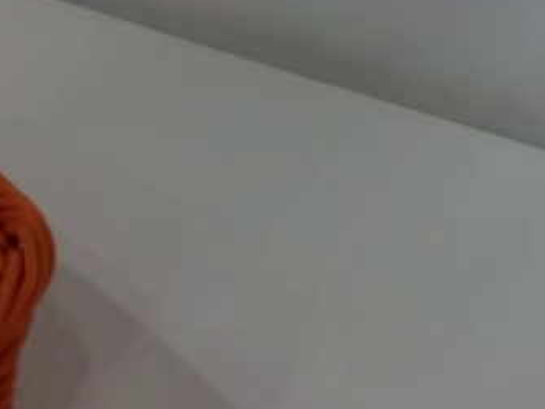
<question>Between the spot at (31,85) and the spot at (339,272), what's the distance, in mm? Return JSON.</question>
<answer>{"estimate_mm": 196}</answer>
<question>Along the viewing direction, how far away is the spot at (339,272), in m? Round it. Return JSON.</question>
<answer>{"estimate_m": 0.39}</answer>
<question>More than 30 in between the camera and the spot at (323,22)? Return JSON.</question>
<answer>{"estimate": false}</answer>
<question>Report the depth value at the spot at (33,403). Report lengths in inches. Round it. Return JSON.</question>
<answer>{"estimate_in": 14}</answer>
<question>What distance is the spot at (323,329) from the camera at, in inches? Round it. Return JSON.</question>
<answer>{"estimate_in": 14}</answer>
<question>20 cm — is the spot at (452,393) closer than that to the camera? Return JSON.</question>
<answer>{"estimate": false}</answer>
